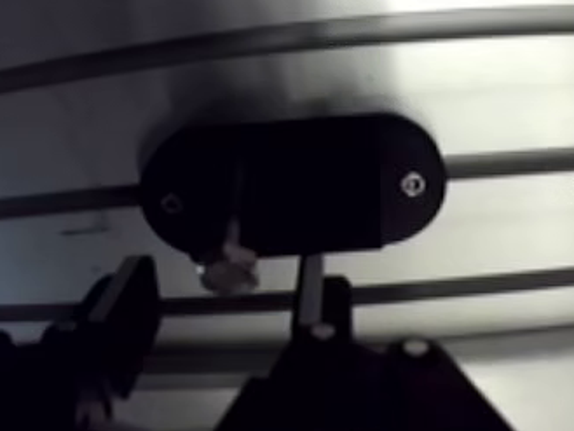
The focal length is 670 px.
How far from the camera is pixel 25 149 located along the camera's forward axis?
23.3 cm

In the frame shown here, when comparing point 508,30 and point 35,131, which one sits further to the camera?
point 35,131

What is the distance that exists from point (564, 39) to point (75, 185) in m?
0.178

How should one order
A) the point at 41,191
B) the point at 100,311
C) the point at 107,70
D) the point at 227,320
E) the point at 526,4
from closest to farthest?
the point at 100,311
the point at 526,4
the point at 107,70
the point at 41,191
the point at 227,320

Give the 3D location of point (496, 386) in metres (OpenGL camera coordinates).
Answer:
(0.084, -0.070, -0.255)

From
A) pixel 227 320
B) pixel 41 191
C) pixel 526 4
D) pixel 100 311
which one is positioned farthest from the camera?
pixel 227 320

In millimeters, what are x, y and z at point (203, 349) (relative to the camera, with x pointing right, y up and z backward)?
(-35, -55, -272)

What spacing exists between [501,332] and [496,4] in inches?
5.16

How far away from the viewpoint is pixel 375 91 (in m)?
0.213

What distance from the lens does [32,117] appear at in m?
0.227

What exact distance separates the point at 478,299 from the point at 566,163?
0.063 metres

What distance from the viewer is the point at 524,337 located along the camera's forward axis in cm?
25.4

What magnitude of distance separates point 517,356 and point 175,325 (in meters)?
0.138

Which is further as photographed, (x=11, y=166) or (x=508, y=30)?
(x=11, y=166)

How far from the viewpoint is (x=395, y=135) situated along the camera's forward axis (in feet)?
0.694

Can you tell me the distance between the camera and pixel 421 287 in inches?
10.00

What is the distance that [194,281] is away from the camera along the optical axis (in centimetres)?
25.3

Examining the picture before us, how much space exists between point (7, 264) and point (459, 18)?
0.648 feet

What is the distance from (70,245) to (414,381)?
0.173 metres

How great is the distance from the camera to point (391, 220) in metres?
0.217

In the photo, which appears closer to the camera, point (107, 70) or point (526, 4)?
point (526, 4)

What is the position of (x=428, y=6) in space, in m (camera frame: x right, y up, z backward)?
(0.043, 0.065, -0.196)

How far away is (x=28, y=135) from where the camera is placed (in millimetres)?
231
